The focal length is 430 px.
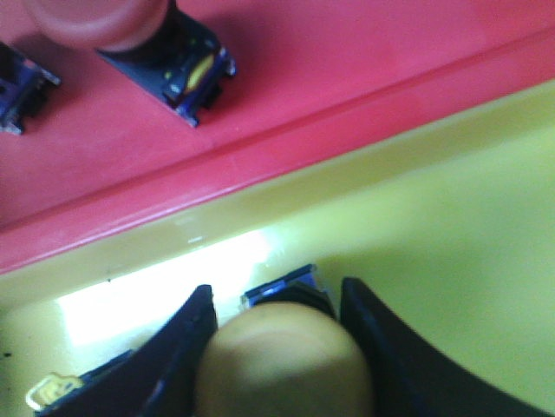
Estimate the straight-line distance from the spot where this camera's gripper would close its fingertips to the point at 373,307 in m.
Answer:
0.030

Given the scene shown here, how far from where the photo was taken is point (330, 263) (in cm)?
16.7

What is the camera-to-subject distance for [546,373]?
15.5 cm

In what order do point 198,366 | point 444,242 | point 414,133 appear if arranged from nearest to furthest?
point 198,366, point 414,133, point 444,242

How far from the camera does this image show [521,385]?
15.6 centimetres

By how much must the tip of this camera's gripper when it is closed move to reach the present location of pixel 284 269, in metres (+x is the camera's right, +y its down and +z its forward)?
(0.001, -0.004, 0.052)

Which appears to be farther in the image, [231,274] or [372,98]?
[231,274]

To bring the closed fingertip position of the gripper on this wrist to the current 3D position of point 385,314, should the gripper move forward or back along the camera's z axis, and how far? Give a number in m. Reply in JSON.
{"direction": "back", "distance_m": 0.024}

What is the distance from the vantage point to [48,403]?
134 millimetres

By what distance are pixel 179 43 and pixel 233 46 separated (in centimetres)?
5.1

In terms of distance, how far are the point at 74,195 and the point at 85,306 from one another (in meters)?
0.045

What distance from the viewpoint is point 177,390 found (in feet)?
0.240

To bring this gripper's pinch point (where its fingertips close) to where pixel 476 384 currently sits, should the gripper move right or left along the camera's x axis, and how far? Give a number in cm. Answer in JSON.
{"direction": "right", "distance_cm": 2.9}

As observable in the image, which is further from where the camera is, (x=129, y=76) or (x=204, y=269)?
(x=204, y=269)

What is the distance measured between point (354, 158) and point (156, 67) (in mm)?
70

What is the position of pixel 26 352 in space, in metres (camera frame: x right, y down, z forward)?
(-0.102, 0.063, 0.176)

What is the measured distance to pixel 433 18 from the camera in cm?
17.2

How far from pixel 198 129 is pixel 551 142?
137 millimetres

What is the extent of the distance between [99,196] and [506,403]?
13.3cm

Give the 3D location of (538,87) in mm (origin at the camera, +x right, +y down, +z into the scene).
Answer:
(83, -35, 135)

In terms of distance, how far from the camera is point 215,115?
0.577ft

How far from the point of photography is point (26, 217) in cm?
17.8

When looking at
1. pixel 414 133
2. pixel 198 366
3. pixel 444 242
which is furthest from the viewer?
pixel 444 242

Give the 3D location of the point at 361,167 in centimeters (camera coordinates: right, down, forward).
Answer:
(3.1, -1.1, 15.1)

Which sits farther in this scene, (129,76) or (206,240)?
(206,240)

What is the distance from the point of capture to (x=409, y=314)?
6.38 inches

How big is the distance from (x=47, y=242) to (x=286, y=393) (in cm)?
10.4
